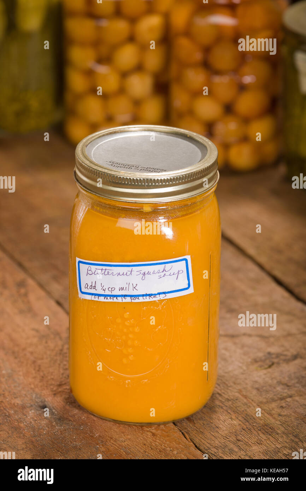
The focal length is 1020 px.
estimated width of the glass mason jar at <145, 273>: 4 in
larger_object the glass mason jar at <145, 273> vs the mason jar lid at <146, 164>: The glass mason jar
the mason jar lid at <146, 164> depth from viewpoint: 26 in
